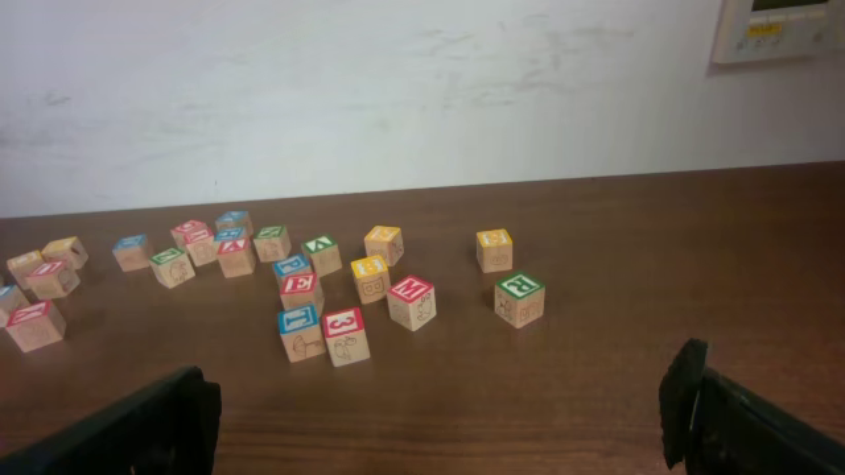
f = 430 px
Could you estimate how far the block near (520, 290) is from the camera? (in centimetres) 34.6 cm
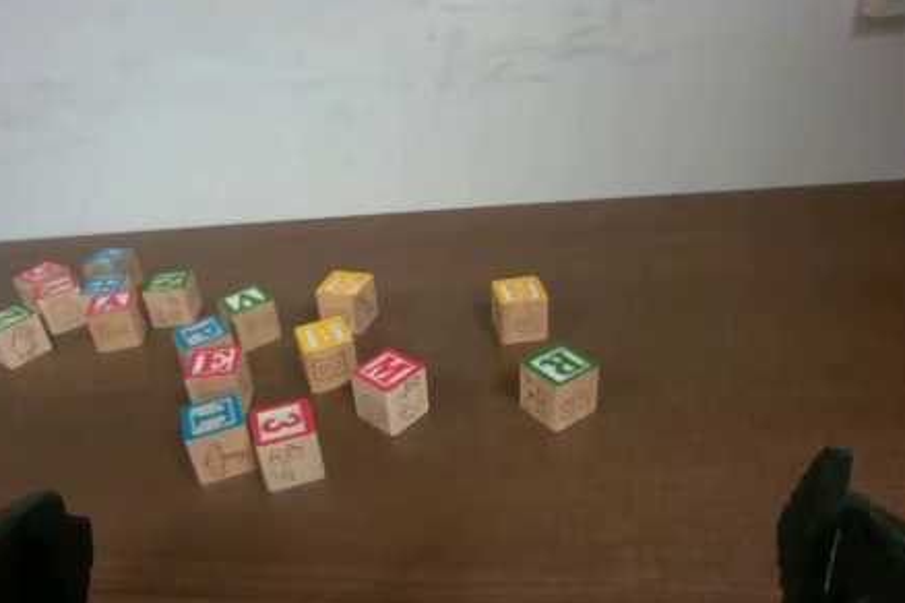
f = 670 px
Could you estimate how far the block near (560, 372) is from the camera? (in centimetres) 34.6 cm
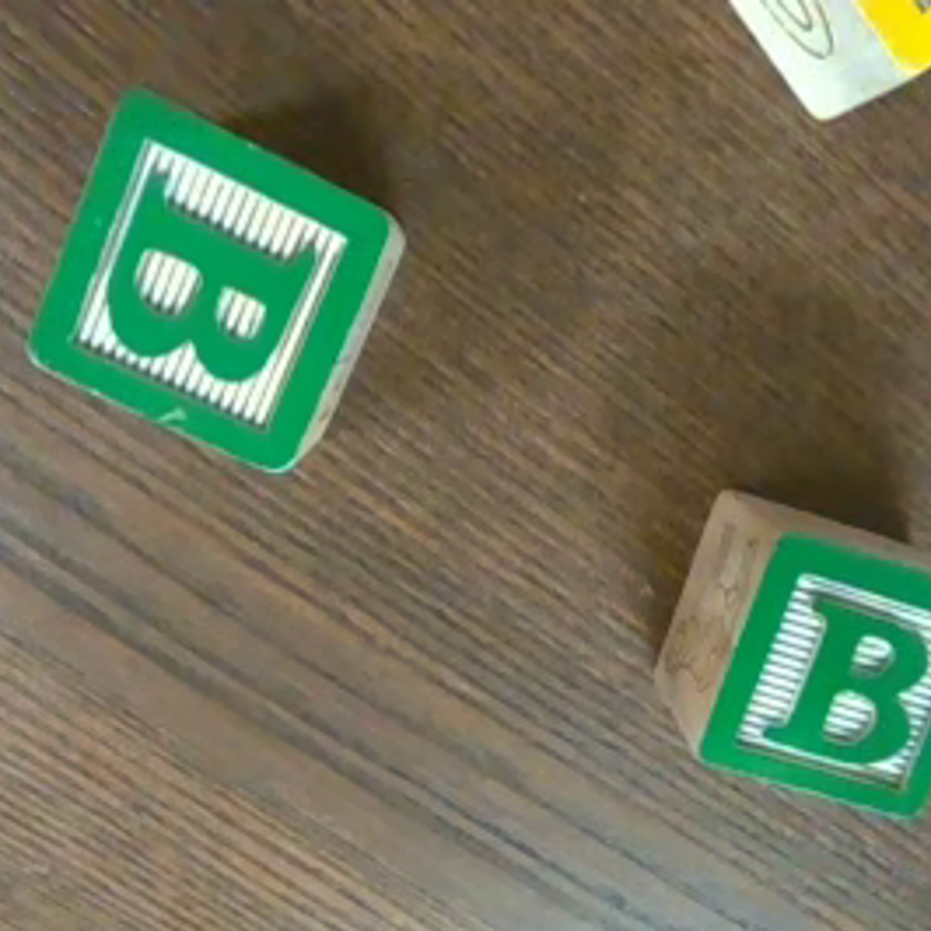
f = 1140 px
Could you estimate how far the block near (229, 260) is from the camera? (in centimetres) 12.0 cm
